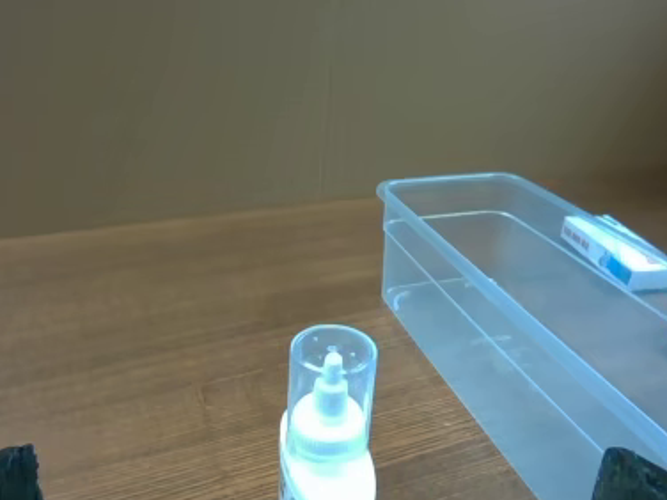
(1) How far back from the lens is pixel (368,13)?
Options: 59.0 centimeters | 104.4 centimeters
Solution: 59.0 centimeters
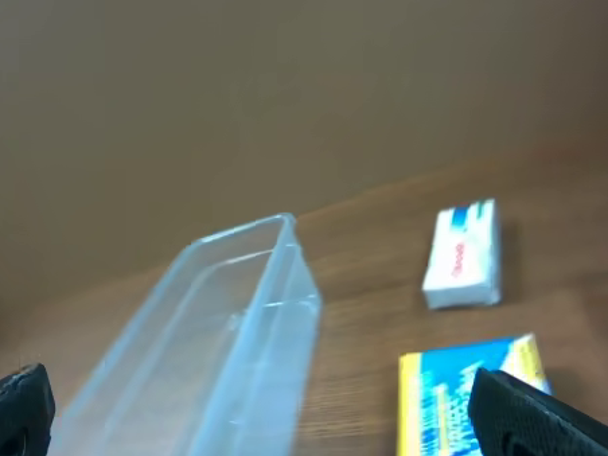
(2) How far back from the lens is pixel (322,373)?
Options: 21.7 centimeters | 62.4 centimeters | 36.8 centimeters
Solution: 36.8 centimeters
